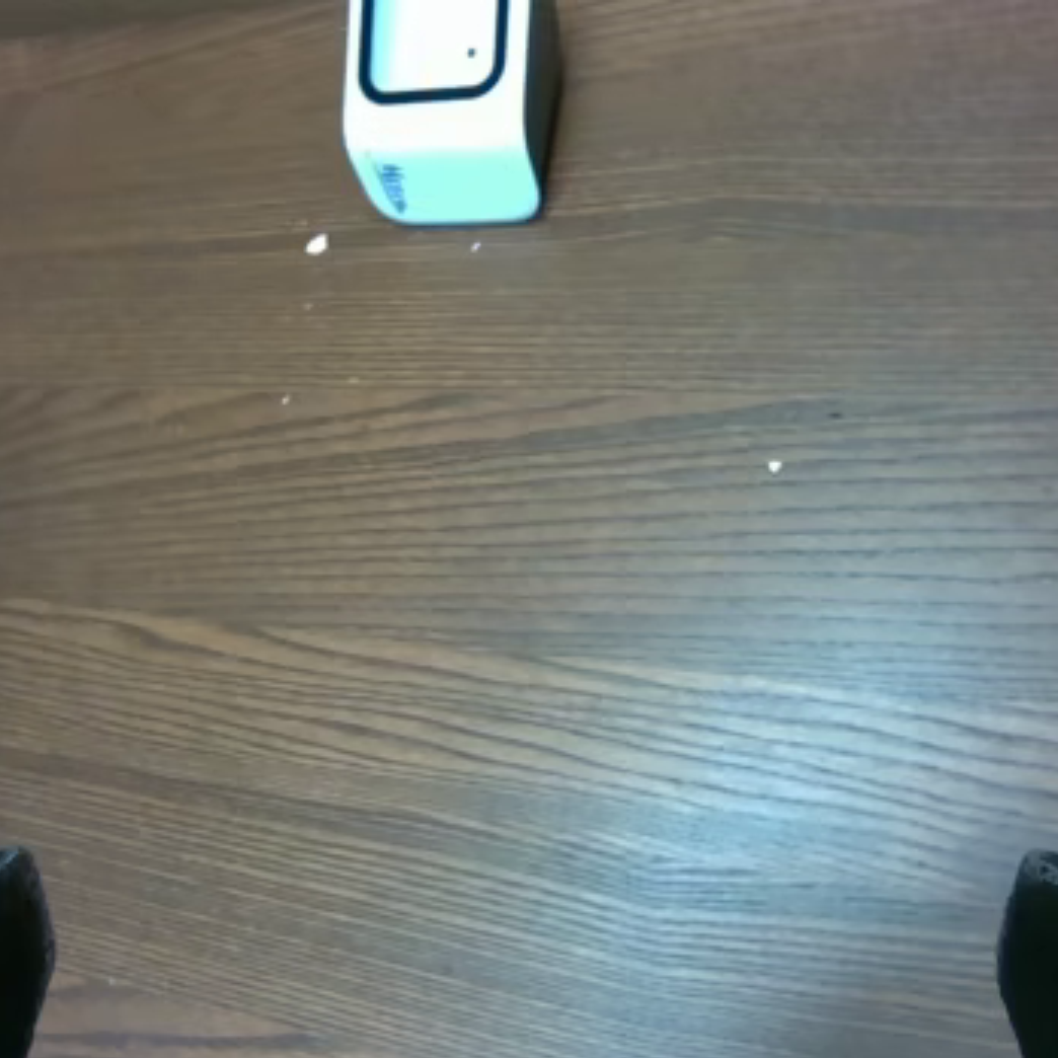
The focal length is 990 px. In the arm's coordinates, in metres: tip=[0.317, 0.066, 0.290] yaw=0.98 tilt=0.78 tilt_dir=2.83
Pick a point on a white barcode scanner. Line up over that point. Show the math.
White barcode scanner: at (451, 59)
Spot straight below the gripper: (732, 873)
Error right in the picture ≈ -0.097 m
Error up in the picture ≈ 0.346 m
Picture right, in the arm's axes = (cos(yaw), sin(yaw)) = (cos(0.98), sin(0.98)) = (0.557, 0.830)
Picture up, in the arm's axes = (-sin(yaw), cos(yaw)) = (-0.830, 0.557)
Move = error right × picture right + error up × picture up = -0.097 × (0.557, 0.830) + 0.346 × (-0.830, 0.557) = (-0.341, 0.112) m
Goal = tip + move = (0.317, 0.066) + (-0.341, 0.112) = (-0.024, 0.178) m
Length of the move = √((-0.341)² + 0.112²) = 0.359 m
Lined up to begin with (within 0.02 m)? 0.359 ≥ 0.02, so no
